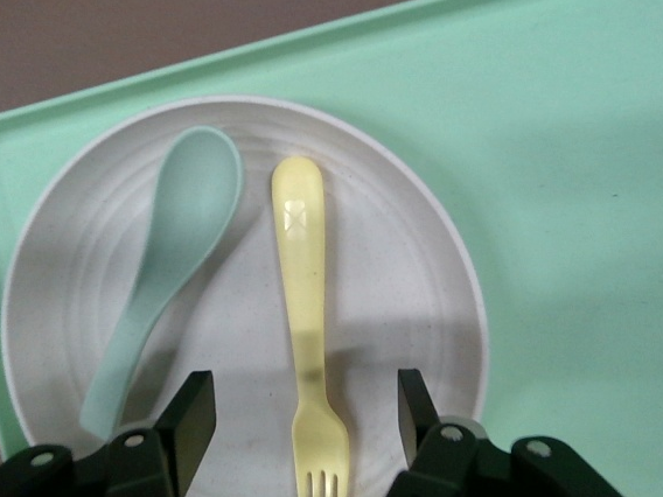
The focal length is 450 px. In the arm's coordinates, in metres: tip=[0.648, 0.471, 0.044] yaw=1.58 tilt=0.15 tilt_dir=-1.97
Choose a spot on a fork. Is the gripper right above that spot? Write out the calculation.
Fork: pixel (318, 431)
Going straight down, the gripper lands at: (315, 366)
Gap right in the image ~ 0.001 m
Gap up in the image ~ -0.028 m
Image right, in the arm's axes = (cos(yaw), sin(yaw)) = (cos(1.58), sin(1.58)) = (-0.009, 1.000)
Image up, in the arm's axes = (-sin(yaw), cos(yaw)) = (-1.000, -0.009)
Move = gap right * image right + gap up * image up = 0.001 * (-0.009, 1.000) + (-0.028) * (-1.000, -0.009) = (0.028, 0.001) m
Target = tip + move = (0.648, 0.471) + (0.028, 0.001) = (0.676, 0.472) m
Length of the move = sqrt(0.028**2 + 0.001**2) = 0.028 m
Lined up (within 0.02 m)? 0.028 >= 0.02, so no
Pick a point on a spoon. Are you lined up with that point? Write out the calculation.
Spoon: pixel (201, 174)
Going straight down, the gripper lands at: (315, 366)
Gap right in the image ~ -0.046 m
Gap up in the image ~ 0.078 m
Image right, in the arm's axes = (cos(yaw), sin(yaw)) = (cos(1.58), sin(1.58)) = (-0.009, 1.000)
Image up, in the arm's axes = (-sin(yaw), cos(yaw)) = (-1.000, -0.009)
Move = gap right * image right + gap up * image up = -0.046 * (-0.009, 1.000) + 0.078 * (-1.000, -0.009) = (-0.078, -0.047) m
Target = tip + move = (0.648, 0.471) + (-0.078, -0.047) = (0.570, 0.424) m
Length of the move = sqrt((-0.078)**2 + (-0.047)**2) = 0.091 m
Lined up (within 0.02 m)? 0.091 >= 0.02, so no
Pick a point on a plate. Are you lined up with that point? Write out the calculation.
Plate: pixel (404, 303)
Going straight down, the gripper lands at: (315, 366)
Gap right in the image ~ 0.036 m
Gap up in the image ~ 0.023 m
Image right, in the arm's axes = (cos(yaw), sin(yaw)) = (cos(1.58), sin(1.58)) = (-0.009, 1.000)
Image up, in the arm's axes = (-sin(yaw), cos(yaw)) = (-1.000, -0.009)
Move = gap right * image right + gap up * image up = 0.036 * (-0.009, 1.000) + 0.023 * (-1.000, -0.009) = (-0.023, 0.036) m
Target = tip + move = (0.648, 0.471) + (-0.023, 0.036) = (0.625, 0.507) m
Length of the move = sqrt((-0.023)**2 + 0.036**2) = 0.043 m
Lined up (within 0.02 m)? 0.043 >= 0.02, so no
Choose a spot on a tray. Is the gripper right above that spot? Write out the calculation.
Tray: pixel (538, 93)
Going straight down, the gripper lands at: (315, 366)
Gap right in the image ~ 0.091 m
Gap up in the image ~ 0.111 m
Image right, in the arm's axes = (cos(yaw), sin(yaw)) = (cos(1.58), sin(1.58)) = (-0.009, 1.000)
Image up, in the arm's axes = (-sin(yaw), cos(yaw)) = (-1.000, -0.009)
Move = gap right * image right + gap up * image up = 0.091 * (-0.009, 1.000) + 0.111 * (-1.000, -0.009) = (-0.112, 0.090) m
Target = tip + move = (0.648, 0.471) + (-0.112, 0.090) = (0.536, 0.561) m
Length of the move = sqrt((-0.112)**2 + 0.090**2) = 0.144 m
Lined up (within 0.02 m)? 0.144 >= 0.02, so no
